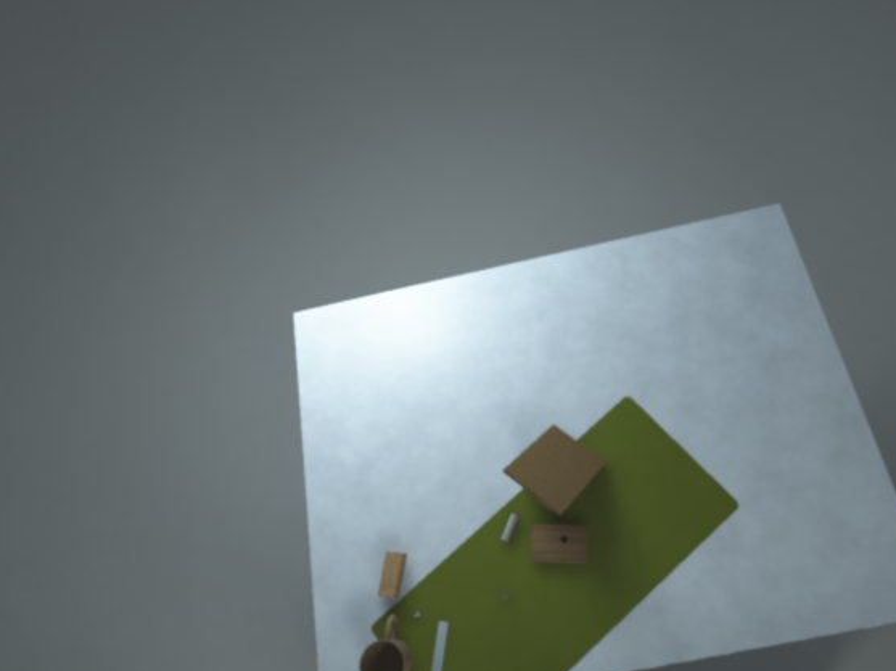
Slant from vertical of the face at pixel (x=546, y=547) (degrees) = 90
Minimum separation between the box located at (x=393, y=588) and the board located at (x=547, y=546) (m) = 0.234
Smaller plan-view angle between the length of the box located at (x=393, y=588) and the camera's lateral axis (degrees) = 80
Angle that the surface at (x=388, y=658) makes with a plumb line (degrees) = 89
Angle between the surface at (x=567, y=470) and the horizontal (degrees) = 40
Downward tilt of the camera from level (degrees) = 64
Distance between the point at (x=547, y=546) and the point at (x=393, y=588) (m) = 0.286
